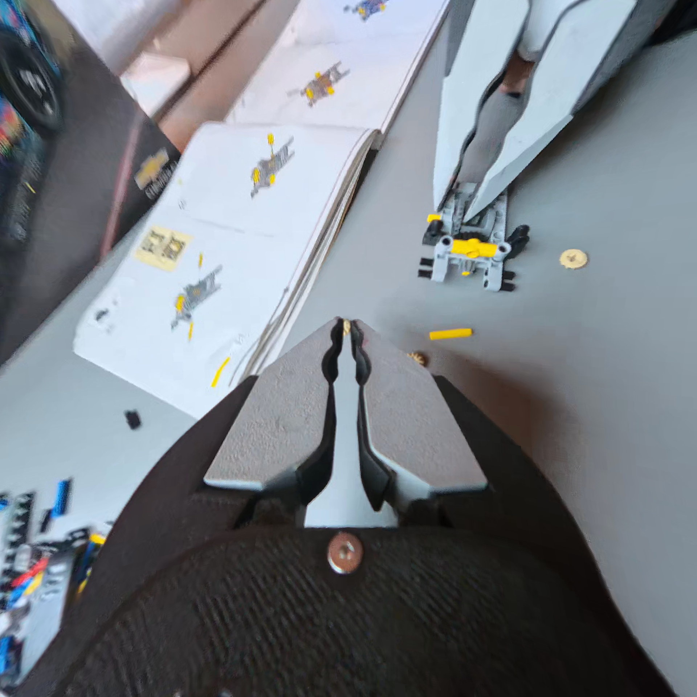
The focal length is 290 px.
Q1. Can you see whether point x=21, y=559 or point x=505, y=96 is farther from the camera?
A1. point x=505, y=96

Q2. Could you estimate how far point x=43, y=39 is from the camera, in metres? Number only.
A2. 0.205

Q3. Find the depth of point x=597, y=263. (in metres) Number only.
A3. 0.169

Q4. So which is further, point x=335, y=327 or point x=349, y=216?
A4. point x=349, y=216

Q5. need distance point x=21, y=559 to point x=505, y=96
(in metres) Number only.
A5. 0.475

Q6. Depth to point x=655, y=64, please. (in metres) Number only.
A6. 0.201

